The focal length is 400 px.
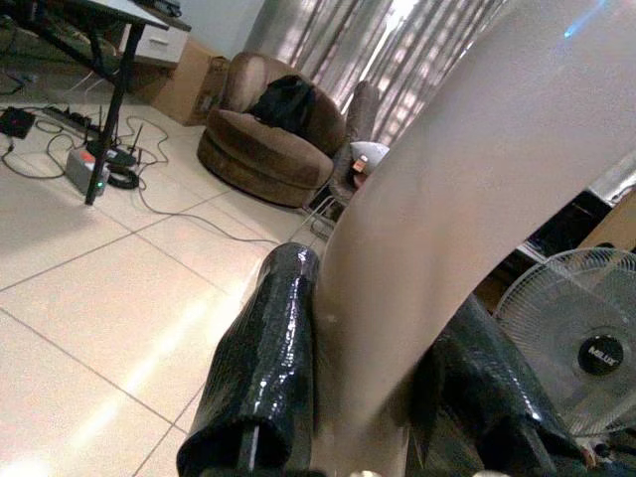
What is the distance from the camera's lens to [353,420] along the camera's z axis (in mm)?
66

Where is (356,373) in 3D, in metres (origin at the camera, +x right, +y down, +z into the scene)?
(0.006, 0.022, 0.063)

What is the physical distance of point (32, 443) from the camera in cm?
74.4

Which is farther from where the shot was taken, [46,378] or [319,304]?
[46,378]

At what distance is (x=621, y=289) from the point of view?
82.6cm

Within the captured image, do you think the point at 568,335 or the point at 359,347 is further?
the point at 568,335

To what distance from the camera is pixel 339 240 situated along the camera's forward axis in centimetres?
6.3

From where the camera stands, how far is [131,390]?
90.9 cm

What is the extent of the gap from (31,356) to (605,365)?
120.3 centimetres

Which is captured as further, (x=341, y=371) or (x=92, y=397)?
(x=92, y=397)

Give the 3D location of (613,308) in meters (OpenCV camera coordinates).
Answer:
(0.607, 0.155, 0.827)

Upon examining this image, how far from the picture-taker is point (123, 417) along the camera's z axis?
0.855 metres

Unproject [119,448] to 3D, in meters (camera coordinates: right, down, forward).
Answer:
(-0.394, 0.430, 0.805)

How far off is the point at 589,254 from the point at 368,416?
0.948 meters

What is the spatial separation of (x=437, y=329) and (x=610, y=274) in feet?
3.169

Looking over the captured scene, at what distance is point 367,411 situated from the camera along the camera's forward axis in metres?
0.065

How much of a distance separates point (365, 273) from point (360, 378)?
0.017m

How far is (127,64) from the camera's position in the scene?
1144 millimetres

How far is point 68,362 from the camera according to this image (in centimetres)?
88.7

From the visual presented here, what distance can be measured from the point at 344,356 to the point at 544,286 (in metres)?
0.905

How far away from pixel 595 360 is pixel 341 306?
991 millimetres
